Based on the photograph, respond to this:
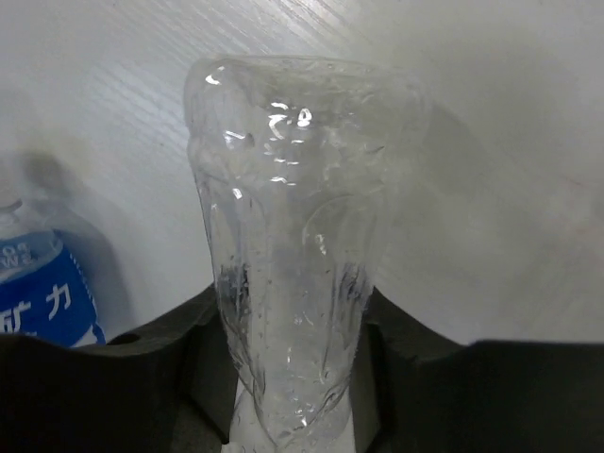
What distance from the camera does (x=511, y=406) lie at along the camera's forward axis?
3.4 cm

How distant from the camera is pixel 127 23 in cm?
14.4

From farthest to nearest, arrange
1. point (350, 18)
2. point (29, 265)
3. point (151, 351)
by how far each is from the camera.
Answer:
point (29, 265) > point (350, 18) > point (151, 351)

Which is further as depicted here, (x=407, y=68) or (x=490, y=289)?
(x=490, y=289)

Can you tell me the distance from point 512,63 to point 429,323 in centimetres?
11.7

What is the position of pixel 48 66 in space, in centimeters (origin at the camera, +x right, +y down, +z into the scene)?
(-11.1, -6.7, 15.6)

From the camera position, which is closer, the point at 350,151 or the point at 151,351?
the point at 151,351

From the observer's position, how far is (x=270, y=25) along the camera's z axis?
0.14 m

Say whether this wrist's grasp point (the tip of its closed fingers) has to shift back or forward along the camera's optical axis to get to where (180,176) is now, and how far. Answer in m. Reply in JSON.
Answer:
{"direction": "forward", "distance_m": 0.018}

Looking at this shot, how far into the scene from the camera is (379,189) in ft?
0.51

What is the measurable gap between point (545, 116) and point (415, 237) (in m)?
0.07

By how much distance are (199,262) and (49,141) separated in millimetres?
89

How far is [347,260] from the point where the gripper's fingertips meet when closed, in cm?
3.2

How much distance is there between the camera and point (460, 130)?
0.14m

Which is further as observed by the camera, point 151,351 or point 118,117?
point 118,117

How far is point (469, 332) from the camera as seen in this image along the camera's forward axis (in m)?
0.18

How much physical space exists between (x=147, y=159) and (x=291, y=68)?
0.08 m

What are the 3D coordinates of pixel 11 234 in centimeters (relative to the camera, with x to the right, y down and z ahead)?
(-13.1, 0.5, 16.0)

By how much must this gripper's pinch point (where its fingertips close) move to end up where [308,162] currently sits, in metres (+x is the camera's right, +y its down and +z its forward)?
(0.005, -0.044, 0.003)

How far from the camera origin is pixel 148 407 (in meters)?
0.06

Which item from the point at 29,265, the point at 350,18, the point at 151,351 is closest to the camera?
the point at 151,351

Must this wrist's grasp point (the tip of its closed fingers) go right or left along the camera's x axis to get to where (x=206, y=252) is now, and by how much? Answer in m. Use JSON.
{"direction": "left", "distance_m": 0.045}

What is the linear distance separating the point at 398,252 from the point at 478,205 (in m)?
0.04

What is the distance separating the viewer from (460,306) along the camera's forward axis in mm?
172

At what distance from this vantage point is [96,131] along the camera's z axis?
0.16 meters

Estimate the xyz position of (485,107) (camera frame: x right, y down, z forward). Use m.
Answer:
(0.065, -0.043, 0.136)

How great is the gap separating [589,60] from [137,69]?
0.553 feet
